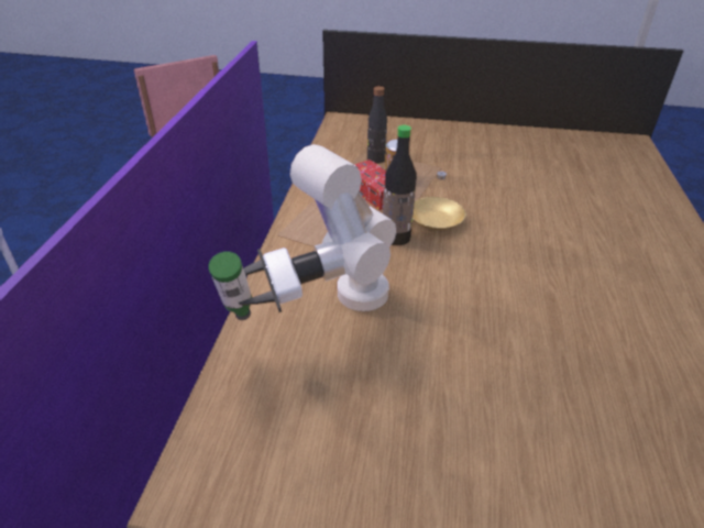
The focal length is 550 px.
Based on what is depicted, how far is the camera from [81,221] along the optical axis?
3.426ft

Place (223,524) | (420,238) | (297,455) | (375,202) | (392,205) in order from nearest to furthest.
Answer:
(223,524), (297,455), (392,205), (420,238), (375,202)

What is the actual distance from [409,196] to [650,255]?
0.628 m

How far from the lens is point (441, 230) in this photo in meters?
1.441

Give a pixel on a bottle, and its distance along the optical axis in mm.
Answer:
[400,188], 1278 mm

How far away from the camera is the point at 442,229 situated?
1410 mm

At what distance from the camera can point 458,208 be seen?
1.484 metres

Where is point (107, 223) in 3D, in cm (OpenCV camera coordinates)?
(-50.6, -8.3, 113.0)

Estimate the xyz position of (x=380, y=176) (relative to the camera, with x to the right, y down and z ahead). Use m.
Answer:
(0.079, -0.246, 1.538)

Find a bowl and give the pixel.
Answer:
(438, 212)

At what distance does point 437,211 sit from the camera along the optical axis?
1505mm

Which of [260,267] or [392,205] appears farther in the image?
[392,205]

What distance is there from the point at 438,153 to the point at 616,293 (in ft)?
2.499

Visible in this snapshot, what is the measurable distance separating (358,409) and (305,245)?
516 millimetres

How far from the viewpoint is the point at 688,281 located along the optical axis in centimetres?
128.7

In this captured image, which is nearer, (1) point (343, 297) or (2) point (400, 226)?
(1) point (343, 297)

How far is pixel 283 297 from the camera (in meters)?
0.949

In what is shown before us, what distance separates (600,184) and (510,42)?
22.05 inches

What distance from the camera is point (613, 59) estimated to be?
1.782 meters
